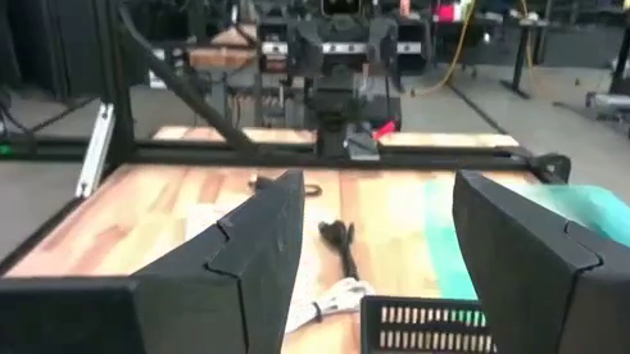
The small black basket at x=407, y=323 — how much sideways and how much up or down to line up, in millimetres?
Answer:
Lining the jaws up with the small black basket requires a translation of 42 millimeters right and 243 millimeters down.
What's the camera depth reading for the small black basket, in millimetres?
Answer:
The camera is separated from the small black basket by 373 millimeters.
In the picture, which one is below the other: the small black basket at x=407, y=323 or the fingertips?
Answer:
In the picture, the small black basket at x=407, y=323 is below the fingertips.
